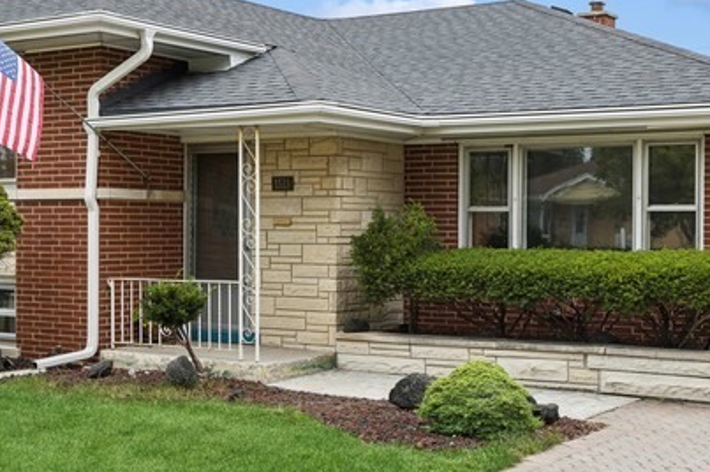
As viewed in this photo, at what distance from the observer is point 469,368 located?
8990 millimetres

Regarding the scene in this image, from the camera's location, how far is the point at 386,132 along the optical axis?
12.4 metres

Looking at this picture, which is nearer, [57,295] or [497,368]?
[497,368]

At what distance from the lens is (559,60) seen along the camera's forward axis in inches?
528

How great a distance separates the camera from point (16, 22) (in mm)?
12297

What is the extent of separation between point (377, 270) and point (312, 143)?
5.15 feet

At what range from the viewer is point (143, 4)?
13273 millimetres

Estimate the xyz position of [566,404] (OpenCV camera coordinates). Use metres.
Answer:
(1.91, 1.51, 10.32)

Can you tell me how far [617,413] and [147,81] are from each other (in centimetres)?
648

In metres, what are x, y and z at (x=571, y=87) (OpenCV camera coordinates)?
(2.31, -1.58, 12.17)

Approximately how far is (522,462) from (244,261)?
5.61 meters

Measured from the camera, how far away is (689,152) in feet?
38.5

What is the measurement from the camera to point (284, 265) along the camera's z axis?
12761mm

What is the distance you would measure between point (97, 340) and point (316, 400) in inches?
132

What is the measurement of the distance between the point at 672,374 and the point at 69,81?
700 cm

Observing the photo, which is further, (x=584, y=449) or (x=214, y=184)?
(x=214, y=184)

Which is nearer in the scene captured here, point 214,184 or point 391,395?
point 391,395

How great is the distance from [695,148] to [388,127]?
3.16m

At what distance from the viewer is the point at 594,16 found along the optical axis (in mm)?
17350

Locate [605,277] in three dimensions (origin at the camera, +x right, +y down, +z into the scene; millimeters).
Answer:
(2374, 391, 10847)

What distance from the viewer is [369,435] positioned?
28.4 feet
